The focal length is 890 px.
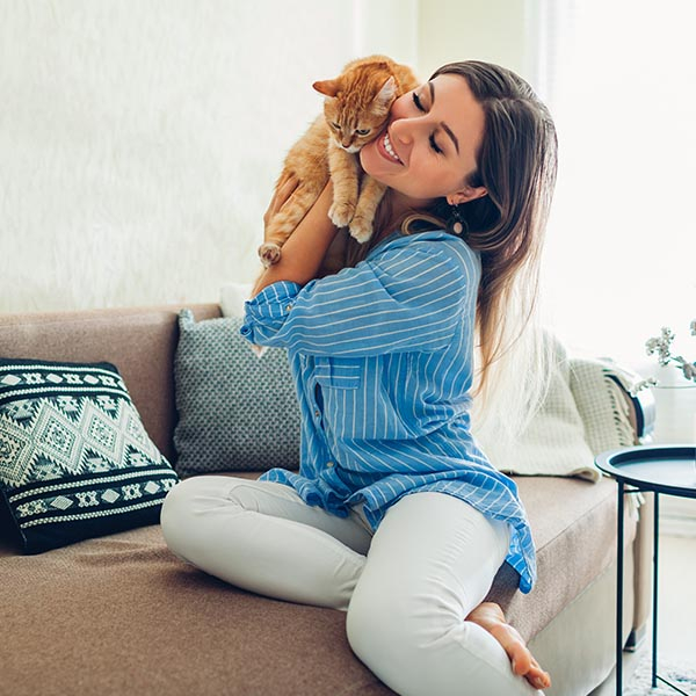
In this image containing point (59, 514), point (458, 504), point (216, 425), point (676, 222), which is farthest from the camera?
point (676, 222)

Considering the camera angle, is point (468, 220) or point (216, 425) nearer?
point (468, 220)

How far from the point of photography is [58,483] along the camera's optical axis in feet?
5.13

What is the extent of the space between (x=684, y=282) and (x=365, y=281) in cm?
225

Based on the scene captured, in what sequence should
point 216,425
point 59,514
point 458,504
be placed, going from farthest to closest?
1. point 216,425
2. point 59,514
3. point 458,504

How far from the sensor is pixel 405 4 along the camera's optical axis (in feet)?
12.1

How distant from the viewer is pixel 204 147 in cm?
260

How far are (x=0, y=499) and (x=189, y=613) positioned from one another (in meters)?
0.61

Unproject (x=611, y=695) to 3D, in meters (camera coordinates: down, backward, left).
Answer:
(0.79, -2.02, -0.60)

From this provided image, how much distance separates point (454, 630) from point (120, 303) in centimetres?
151

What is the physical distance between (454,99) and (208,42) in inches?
57.9

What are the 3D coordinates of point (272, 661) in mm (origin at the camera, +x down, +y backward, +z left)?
(372, -1051, 90)

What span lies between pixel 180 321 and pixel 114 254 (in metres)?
0.29

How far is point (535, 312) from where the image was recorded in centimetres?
156

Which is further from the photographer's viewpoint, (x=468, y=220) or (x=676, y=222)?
(x=676, y=222)

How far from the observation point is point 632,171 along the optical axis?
10.8 feet

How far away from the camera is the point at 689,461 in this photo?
195 cm

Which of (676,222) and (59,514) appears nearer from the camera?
(59,514)

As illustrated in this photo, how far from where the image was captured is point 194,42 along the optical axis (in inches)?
100

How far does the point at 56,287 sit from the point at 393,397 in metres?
1.12

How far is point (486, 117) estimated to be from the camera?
1.35 m

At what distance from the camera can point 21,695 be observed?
96 cm

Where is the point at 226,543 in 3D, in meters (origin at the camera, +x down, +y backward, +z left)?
(0.28, -1.26, 0.17)
